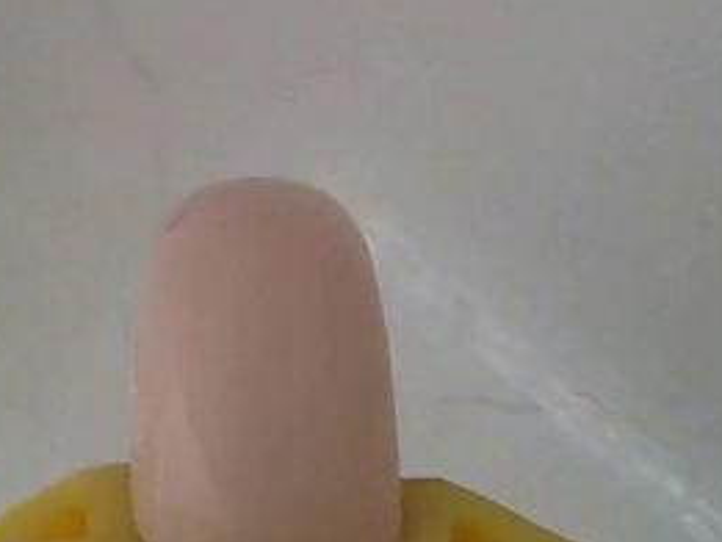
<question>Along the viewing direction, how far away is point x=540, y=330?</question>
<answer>~18.7 centimetres</answer>
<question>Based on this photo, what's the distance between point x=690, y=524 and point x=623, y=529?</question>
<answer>~1.2 centimetres</answer>
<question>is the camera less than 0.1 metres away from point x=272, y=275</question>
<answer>yes</answer>
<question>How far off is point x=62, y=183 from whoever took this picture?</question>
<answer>~26.4 centimetres</answer>
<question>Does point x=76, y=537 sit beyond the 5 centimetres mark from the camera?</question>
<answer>yes</answer>
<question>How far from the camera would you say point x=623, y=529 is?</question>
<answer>~18.5 centimetres</answer>
